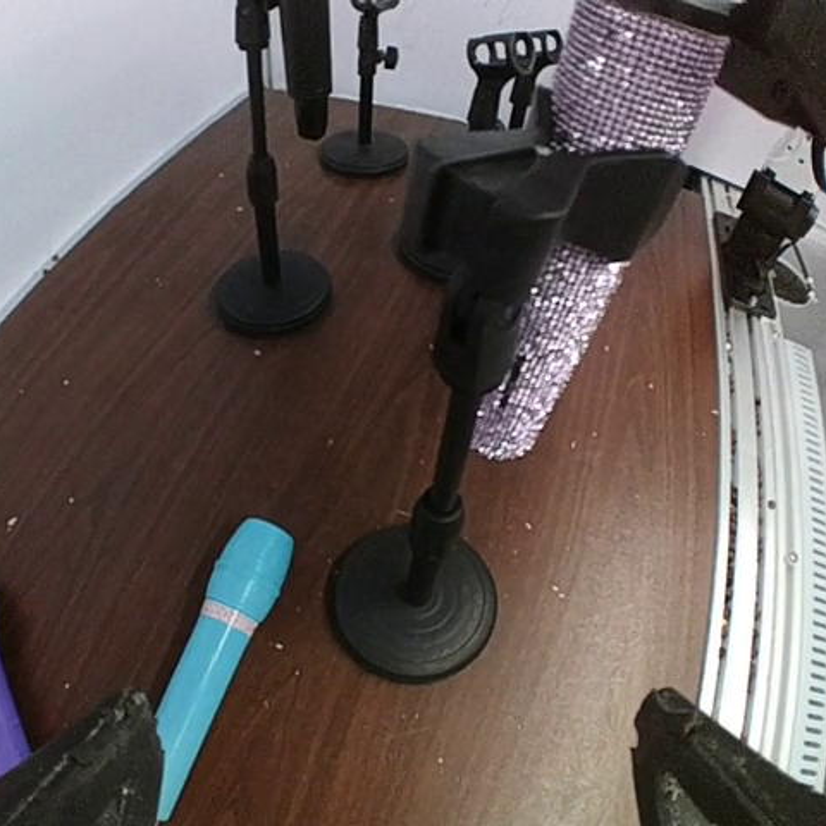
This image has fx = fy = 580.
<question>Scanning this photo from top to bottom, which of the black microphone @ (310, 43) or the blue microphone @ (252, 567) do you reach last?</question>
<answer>the blue microphone</answer>
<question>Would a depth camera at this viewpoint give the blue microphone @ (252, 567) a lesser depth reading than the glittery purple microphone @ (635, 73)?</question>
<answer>no</answer>
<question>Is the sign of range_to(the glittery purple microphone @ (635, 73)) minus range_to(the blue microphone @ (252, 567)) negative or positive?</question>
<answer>negative</answer>
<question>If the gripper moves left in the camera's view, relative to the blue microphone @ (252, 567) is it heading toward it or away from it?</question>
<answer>toward it</answer>
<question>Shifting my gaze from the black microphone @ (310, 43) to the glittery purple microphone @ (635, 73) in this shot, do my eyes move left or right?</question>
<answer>right</answer>
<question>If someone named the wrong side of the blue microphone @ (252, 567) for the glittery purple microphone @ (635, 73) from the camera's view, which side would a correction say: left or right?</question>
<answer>right</answer>
